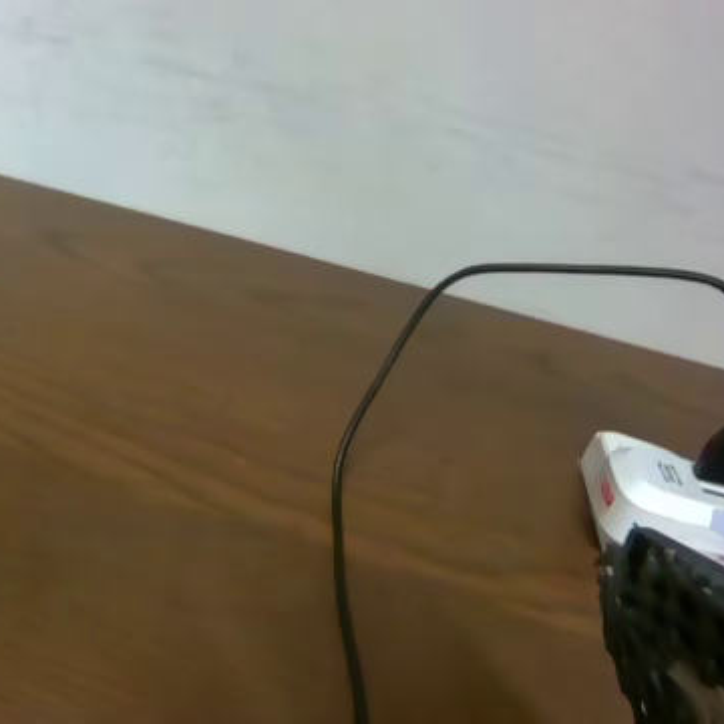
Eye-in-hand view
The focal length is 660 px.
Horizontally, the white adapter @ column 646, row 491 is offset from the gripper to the right.
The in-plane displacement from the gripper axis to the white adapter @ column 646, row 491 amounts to 17.8 cm right and 11.5 cm down.
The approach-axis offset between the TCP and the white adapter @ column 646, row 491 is 18.6 cm.
